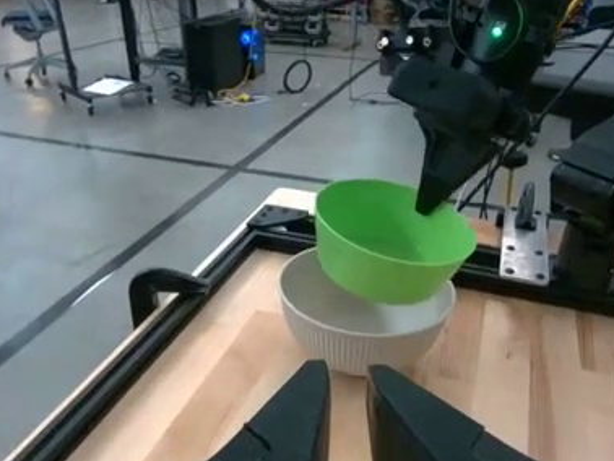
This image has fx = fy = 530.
Please work out how wide the green bowl at x=366, y=224 is. Round it. Use a full sentence.
The span of the green bowl at x=366, y=224 from edge to edge is 11 centimetres.

Give me the depth of the green bowl at x=366, y=224. Round it. Use a full sentence.
The green bowl at x=366, y=224 appears at a camera distance of 43 centimetres.

Depth of the pale white bowl at x=380, y=338 from the viewer? Round it. Use a full sentence.
Looking through the camera, the pale white bowl at x=380, y=338 is about 39 centimetres away.

